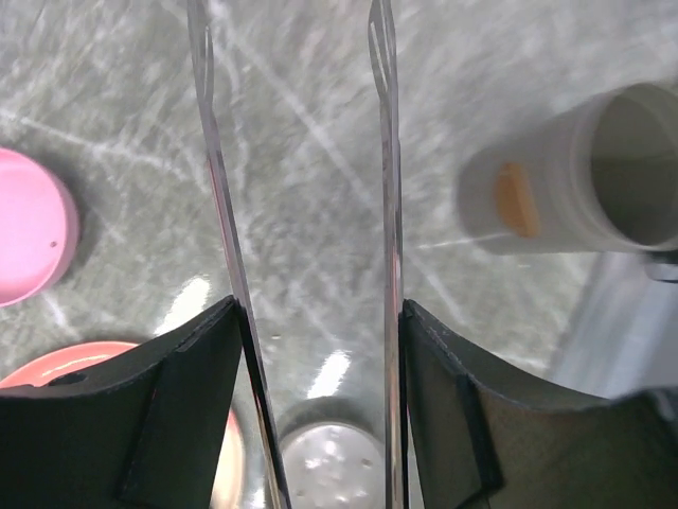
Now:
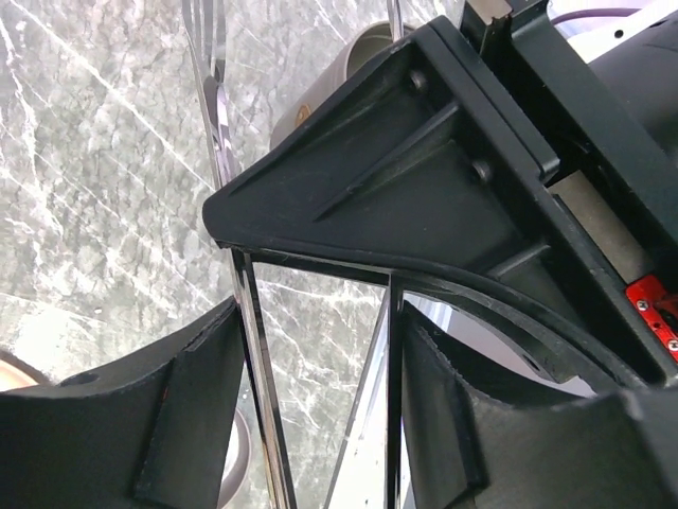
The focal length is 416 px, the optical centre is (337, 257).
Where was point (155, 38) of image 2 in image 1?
[356, 76]
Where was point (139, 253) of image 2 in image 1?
[316, 288]
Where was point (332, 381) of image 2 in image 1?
hidden
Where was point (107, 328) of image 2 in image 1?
[282, 354]
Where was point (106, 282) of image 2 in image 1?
[285, 311]
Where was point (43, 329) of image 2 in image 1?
hidden
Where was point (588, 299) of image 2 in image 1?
out of view
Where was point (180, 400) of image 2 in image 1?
on the gripper
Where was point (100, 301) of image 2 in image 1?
[278, 329]
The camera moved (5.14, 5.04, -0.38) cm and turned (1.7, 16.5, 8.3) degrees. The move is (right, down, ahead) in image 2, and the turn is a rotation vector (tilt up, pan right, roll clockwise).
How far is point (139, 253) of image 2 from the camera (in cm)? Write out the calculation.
Match in image 1: (316, 288)
Lens distortion: small
With the camera's turn undone = (316, 288) rotated by (-1.7, -16.5, -8.3) degrees = (197, 315)
Parallax in y = 315 − 253 = 62 px
Pixels from centre = 315 − 257 = 58 px
Depth = (focal length × move down − pixels from centre × move ahead) / parallax = (416 × 5.04 − 58 × (-0.38)) / 62 = (2096.64 − (-22.04)) / 62 = 2118.68 / 62 = 34.2 cm
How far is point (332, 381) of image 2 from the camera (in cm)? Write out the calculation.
Match in image 1: hidden, so can't triangulate
Depth by eye ≈ 42.0 cm
